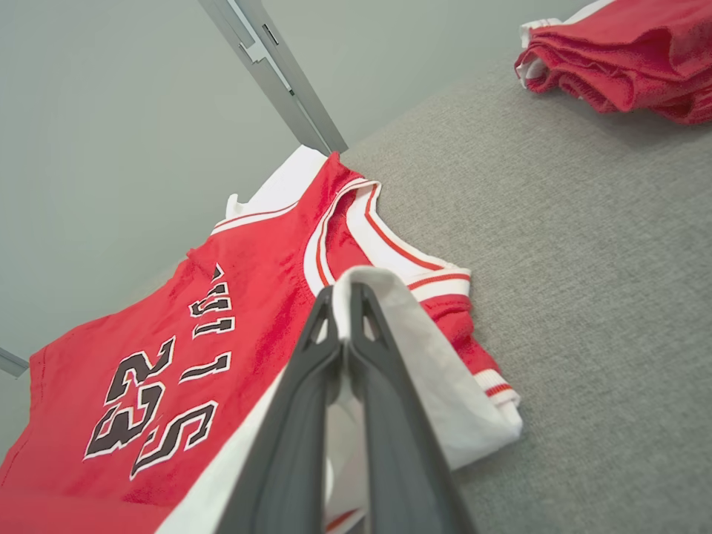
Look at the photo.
Quick one: depth of pixel (555, 328)? [cm] Round it. Answer in JSON.
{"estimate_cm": 16}

Quick one: depth of pixel (127, 456)? [cm] Round it. Answer in JSON.
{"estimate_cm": 23}

Quick one: depth of pixel (194, 191)? [cm] Round it. Answer in JSON.
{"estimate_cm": 72}

Quick one: depth of pixel (596, 174)? [cm] Round it. Answer in JSON.
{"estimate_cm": 20}

Quick one: depth of pixel (125, 232)? [cm] Round it. Answer in JSON.
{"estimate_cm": 75}

Quick one: depth of pixel (79, 70)? [cm] Round it. Answer in JSON.
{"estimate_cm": 57}

